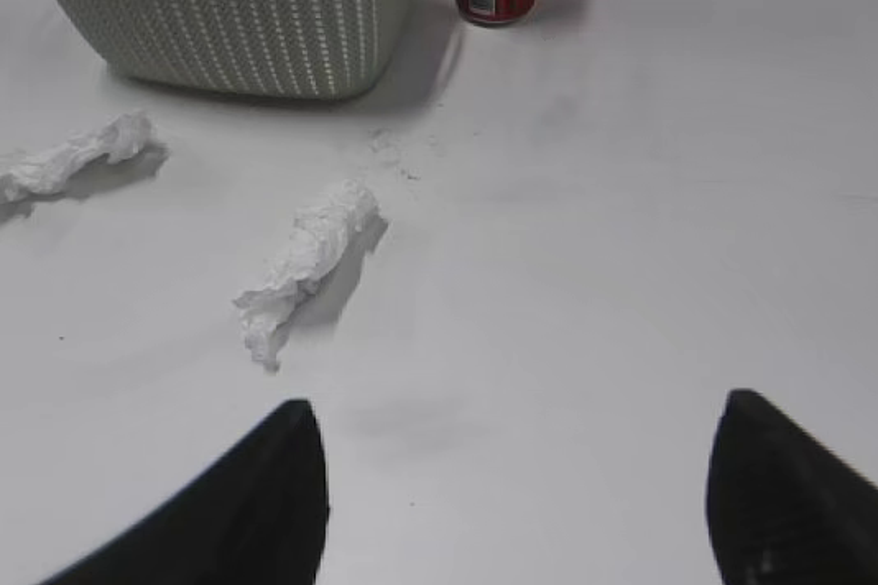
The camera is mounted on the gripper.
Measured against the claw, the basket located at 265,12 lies left.
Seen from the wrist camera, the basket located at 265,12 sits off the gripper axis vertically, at 3 cm up.
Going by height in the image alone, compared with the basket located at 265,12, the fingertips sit lower.
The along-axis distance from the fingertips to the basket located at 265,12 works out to 36 cm.
